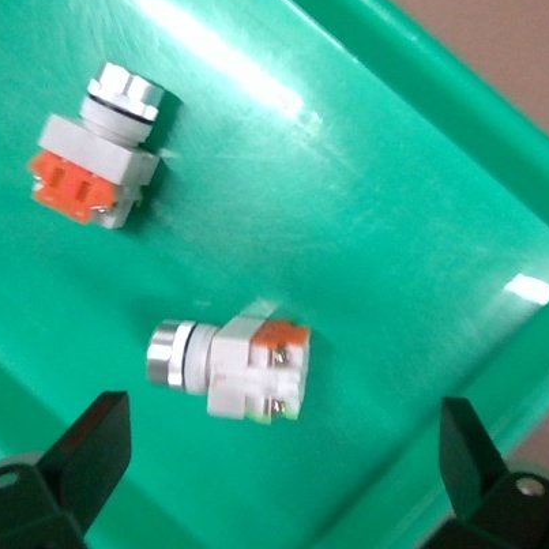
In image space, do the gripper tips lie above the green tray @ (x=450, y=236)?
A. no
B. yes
A. no
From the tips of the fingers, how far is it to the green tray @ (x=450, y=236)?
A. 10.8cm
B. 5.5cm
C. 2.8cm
A. 10.8cm
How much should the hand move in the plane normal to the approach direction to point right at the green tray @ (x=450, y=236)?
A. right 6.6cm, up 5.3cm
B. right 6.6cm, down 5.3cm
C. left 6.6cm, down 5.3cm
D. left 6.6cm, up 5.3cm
A. right 6.6cm, up 5.3cm
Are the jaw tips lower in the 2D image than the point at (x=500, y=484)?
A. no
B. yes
A. no
